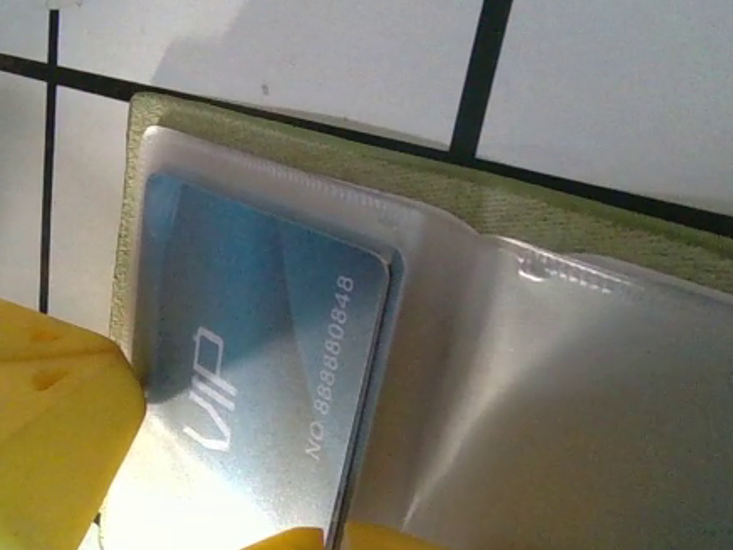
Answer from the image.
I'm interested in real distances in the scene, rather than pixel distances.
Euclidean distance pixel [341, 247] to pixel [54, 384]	5 cm.
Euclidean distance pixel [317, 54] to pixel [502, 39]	3 cm.
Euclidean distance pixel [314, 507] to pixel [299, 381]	2 cm.
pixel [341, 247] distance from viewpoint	9 cm.
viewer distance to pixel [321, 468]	9 cm.
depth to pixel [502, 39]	8 cm.
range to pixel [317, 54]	10 cm.
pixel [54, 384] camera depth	10 cm.
